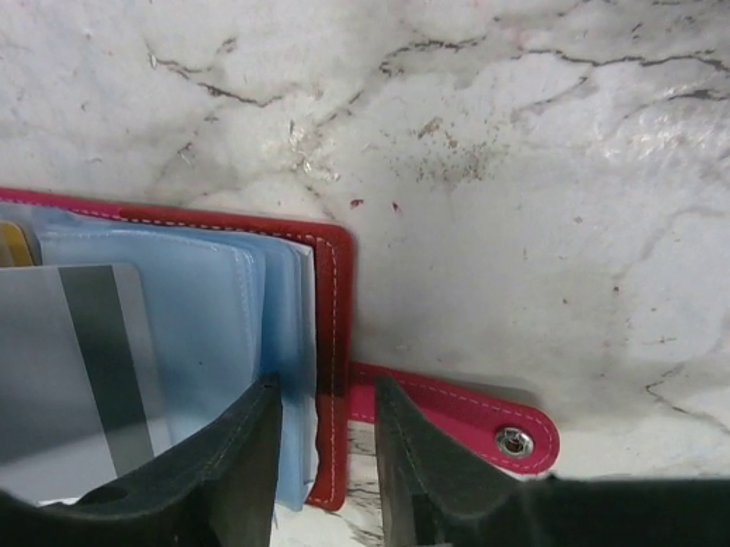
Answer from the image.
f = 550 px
<question>Suppose the image is mirrored across its horizontal midline. Is the metal snap then right or left of centre?</question>
<answer>right</answer>
<question>If the metal snap slid straight toward the gripper, which way would it move across this image, right or left?</question>
<answer>left</answer>
